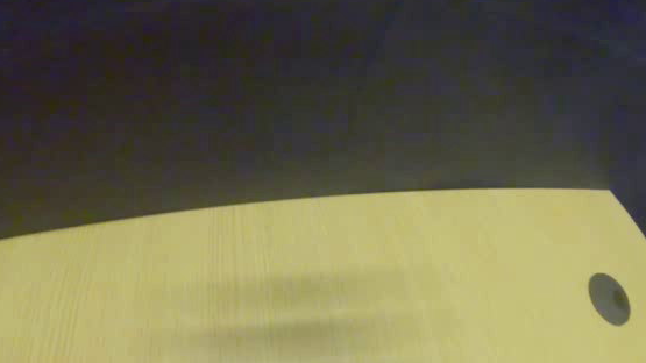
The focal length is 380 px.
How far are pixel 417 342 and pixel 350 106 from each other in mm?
191

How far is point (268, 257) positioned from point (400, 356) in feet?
0.418

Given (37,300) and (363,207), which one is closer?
(37,300)

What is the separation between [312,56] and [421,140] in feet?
0.410

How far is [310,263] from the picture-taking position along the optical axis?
271 millimetres

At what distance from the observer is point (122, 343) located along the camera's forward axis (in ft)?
0.645

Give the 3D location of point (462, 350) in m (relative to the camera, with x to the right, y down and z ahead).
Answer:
(0.101, 0.119, 0.216)

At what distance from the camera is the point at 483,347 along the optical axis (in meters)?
0.219

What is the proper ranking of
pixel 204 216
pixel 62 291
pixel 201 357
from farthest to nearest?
1. pixel 204 216
2. pixel 62 291
3. pixel 201 357

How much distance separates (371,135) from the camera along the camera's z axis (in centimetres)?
29.7

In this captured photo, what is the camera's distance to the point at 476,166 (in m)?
0.347

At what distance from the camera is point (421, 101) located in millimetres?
282

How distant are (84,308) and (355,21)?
0.974 feet

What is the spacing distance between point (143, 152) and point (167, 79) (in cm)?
7.0

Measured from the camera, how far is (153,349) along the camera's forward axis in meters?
0.197

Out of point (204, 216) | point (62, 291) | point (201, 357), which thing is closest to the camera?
point (201, 357)

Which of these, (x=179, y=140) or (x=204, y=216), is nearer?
(x=179, y=140)

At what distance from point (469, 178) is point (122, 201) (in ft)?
1.065

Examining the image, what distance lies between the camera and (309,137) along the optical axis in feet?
0.935

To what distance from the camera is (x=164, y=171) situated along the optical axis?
0.894 ft

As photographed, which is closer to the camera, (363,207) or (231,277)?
(231,277)

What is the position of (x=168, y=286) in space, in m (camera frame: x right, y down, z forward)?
(-0.111, 0.084, 0.241)

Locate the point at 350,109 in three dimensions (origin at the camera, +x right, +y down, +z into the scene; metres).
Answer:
(0.022, -0.061, 0.275)
